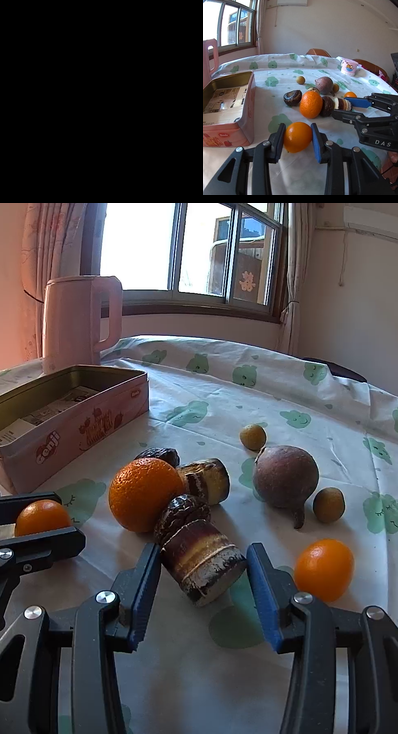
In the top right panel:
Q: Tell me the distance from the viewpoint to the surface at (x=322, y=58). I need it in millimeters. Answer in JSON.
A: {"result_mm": 501}
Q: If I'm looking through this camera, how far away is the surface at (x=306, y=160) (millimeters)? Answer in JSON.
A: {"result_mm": 95}
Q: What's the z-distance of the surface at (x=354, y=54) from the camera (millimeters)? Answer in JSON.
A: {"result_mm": 2281}
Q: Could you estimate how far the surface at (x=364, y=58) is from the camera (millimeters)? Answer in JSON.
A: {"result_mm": 2297}
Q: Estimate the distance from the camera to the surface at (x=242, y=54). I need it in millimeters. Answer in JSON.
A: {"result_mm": 1415}
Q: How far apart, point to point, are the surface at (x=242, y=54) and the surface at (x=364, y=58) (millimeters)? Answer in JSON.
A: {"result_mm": 3425}
